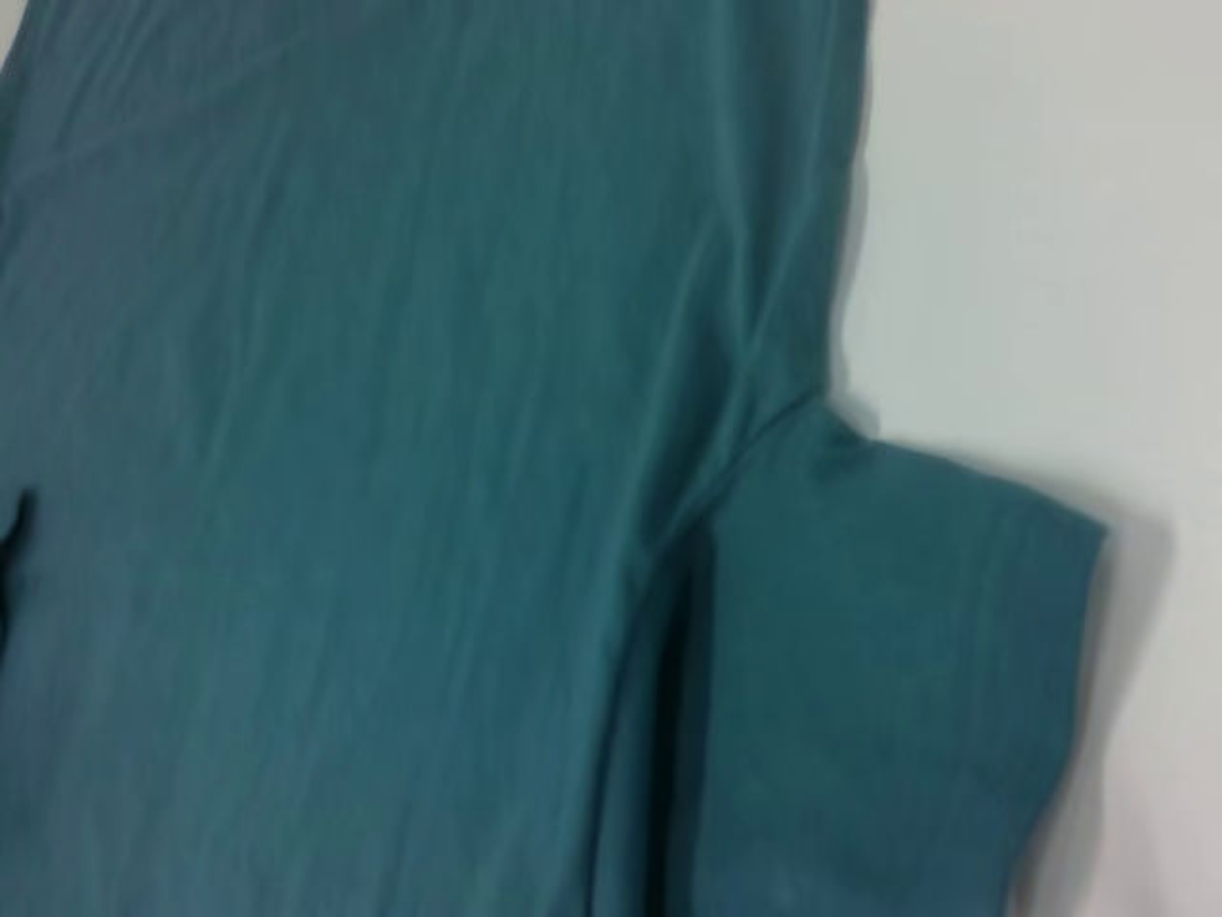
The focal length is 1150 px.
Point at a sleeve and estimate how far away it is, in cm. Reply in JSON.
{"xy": [875, 721], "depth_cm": 25.0}
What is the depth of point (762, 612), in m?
0.27
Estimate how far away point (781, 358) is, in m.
0.29
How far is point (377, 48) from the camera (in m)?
0.46
